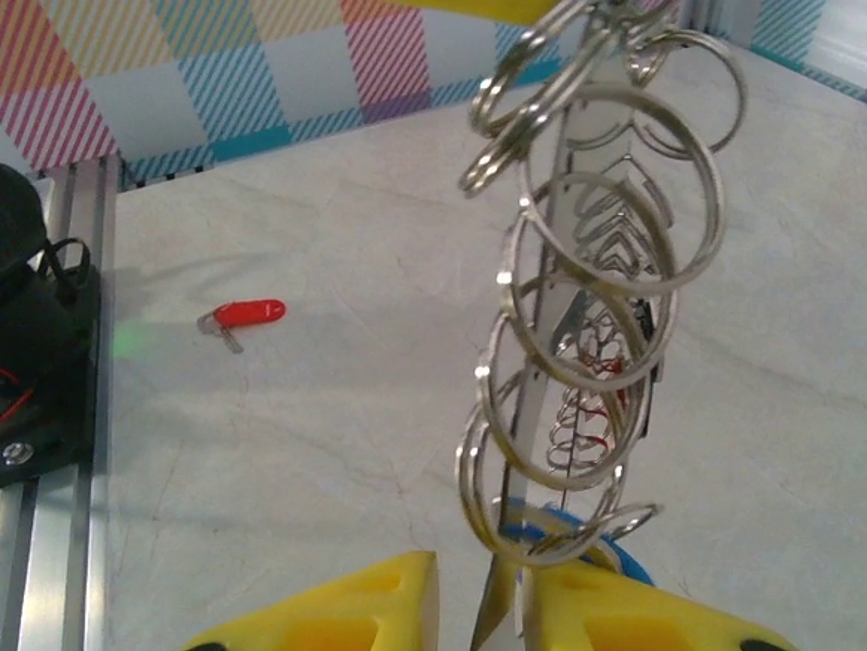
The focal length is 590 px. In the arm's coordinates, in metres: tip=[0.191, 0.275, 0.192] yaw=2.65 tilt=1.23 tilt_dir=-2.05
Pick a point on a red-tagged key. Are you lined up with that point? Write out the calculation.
Red-tagged key: at (233, 314)
Going straight down, the gripper lands: below the picture
Gap right in the picture ≈ -0.177 m
Gap up in the picture ≈ 0.271 m
Picture right, in the arm's axes = (cos(yaw), sin(yaw)) = (cos(2.65), sin(2.65)) = (-0.882, 0.472)
Picture up, in the arm's axes = (-sin(yaw), cos(yaw)) = (-0.472, -0.882)
Move = gap right * picture right + gap up * picture up = -0.177 * (-0.882, 0.472) + 0.271 * (-0.472, -0.882) = (0.028, -0.323) m
Goal = tip + move = (0.191, 0.275) + (0.028, -0.323) = (0.219, -0.048) m
Length of the move = sqrt(0.028^2 + (-0.323)^2) = 0.324 m
Lined up (within 0.02 m)? 0.324 >= 0.02, so no
